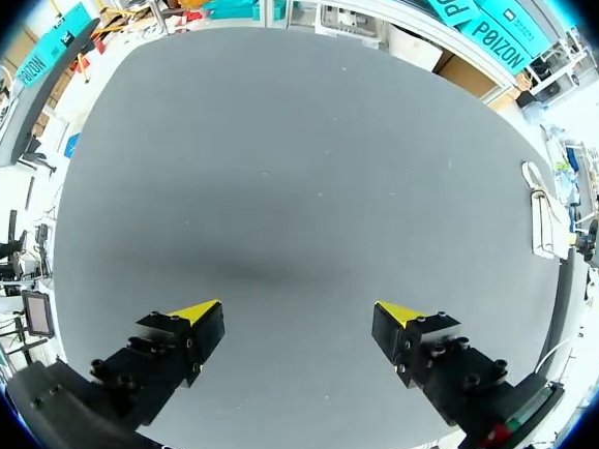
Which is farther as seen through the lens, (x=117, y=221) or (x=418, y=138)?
(x=418, y=138)

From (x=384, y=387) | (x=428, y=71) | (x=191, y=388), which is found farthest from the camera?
(x=428, y=71)

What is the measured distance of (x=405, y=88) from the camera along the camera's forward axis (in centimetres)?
25.5

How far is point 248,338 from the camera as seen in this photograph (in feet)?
0.646

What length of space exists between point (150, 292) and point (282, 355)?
6.26 inches

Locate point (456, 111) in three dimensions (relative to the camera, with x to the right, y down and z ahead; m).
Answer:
(0.268, -0.195, 0.264)

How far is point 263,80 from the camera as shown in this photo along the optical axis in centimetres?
23.3

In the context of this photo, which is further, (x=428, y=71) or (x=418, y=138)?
(x=428, y=71)

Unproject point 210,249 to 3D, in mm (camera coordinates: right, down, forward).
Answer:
(-88, 25, 204)

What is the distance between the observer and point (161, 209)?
0.203 m

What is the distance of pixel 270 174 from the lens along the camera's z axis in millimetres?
219

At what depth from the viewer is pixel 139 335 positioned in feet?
0.193

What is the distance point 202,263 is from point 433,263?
0.260 m

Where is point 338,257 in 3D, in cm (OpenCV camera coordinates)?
(3.9, 3.2, 21.5)

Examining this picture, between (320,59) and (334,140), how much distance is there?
0.468 feet

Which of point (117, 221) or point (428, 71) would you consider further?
point (428, 71)

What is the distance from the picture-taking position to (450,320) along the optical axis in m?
0.068

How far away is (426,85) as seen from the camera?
0.264 metres

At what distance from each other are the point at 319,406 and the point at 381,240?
20.9 centimetres

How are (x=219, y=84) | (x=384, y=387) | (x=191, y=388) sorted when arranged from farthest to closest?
(x=219, y=84)
(x=384, y=387)
(x=191, y=388)

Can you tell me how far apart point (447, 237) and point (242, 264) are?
0.802ft

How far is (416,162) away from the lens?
0.238m

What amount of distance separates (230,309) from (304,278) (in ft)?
0.267
